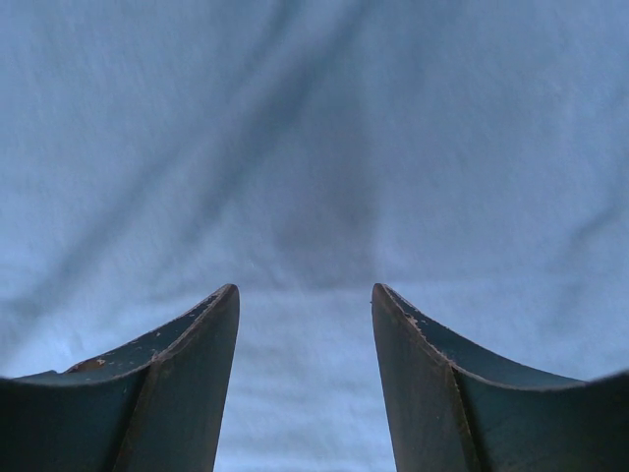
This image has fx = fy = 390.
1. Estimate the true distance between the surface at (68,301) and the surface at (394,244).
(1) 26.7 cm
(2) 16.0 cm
2
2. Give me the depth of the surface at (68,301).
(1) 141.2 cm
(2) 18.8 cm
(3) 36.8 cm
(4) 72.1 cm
2
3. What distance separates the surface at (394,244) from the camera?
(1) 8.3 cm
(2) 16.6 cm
2
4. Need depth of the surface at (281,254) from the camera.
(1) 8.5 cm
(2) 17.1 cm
2
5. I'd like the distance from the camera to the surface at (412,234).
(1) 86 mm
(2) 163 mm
2
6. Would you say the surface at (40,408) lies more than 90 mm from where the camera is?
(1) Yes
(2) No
2
